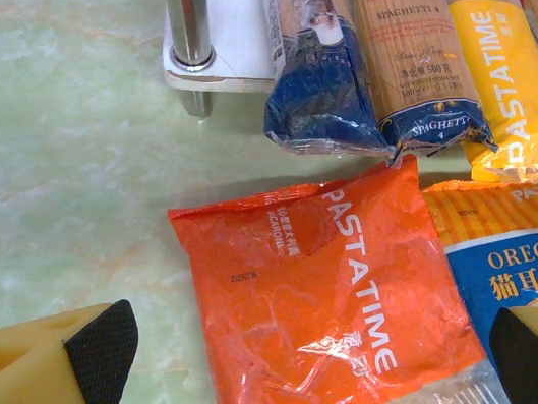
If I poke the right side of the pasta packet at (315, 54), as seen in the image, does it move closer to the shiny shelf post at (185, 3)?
yes
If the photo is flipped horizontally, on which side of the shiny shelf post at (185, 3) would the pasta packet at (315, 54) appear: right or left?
left
